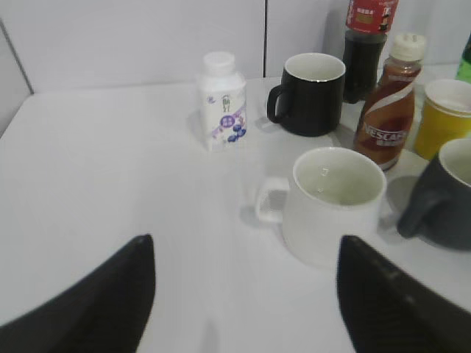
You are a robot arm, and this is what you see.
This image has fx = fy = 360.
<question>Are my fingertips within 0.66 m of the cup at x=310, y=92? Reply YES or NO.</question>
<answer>YES</answer>
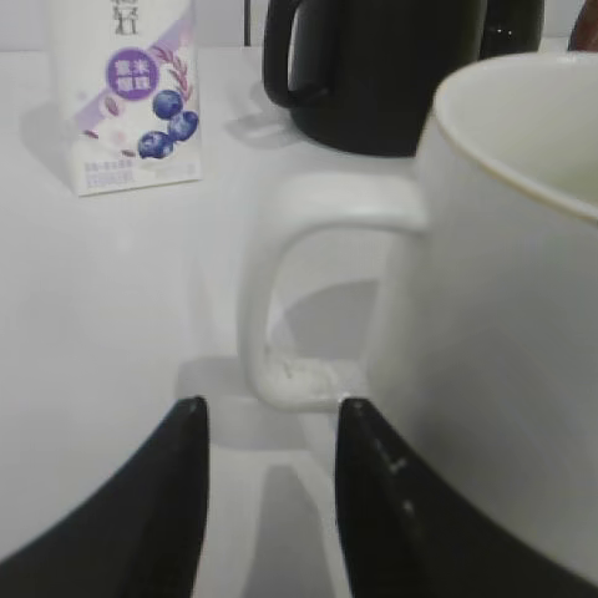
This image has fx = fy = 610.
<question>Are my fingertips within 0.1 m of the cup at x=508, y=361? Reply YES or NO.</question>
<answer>YES</answer>
